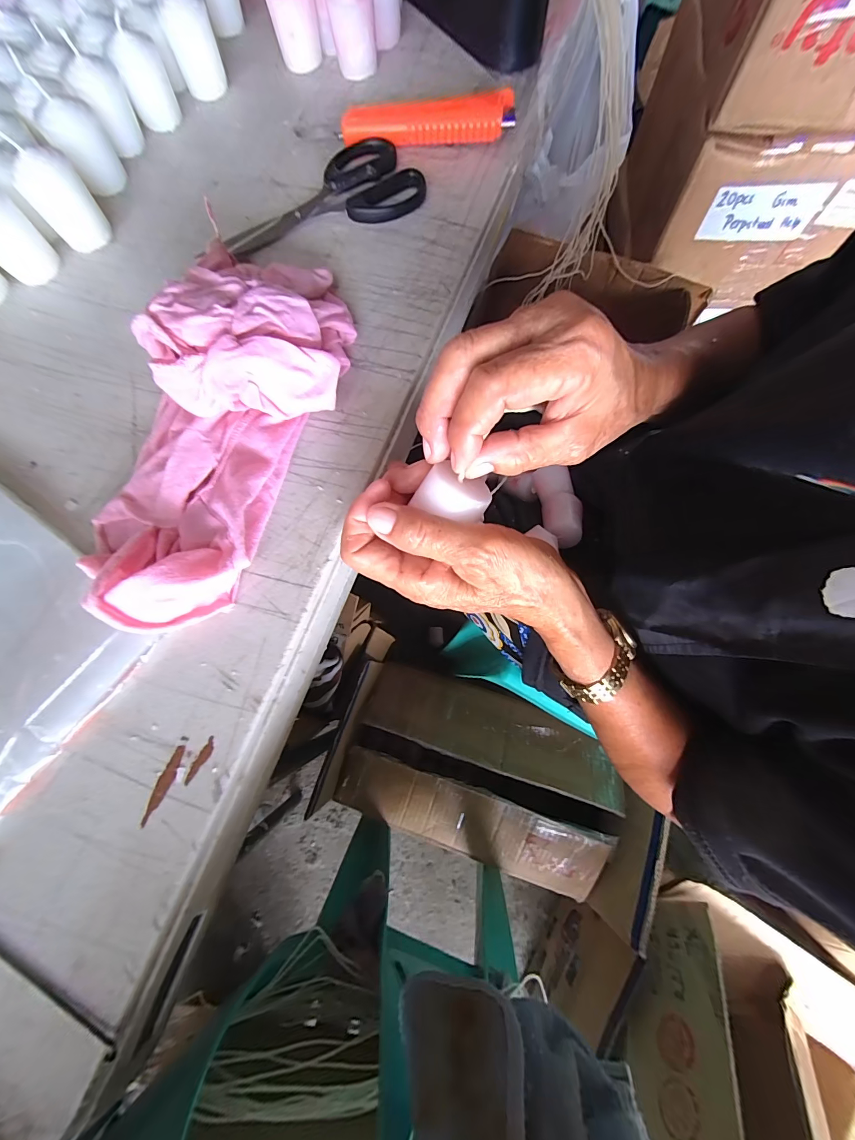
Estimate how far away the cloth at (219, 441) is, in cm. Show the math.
Edge pixels: (222, 248), (139, 633)
Real size ≈ 22.0 cm
Apparent size = √((222 - 139)² + (633 - 248)²) = 394 px
Focal length ≈ 380 px
Distance = focal length · real size / apparent size = 380 · 22.0 / 394 = 21.2 cm
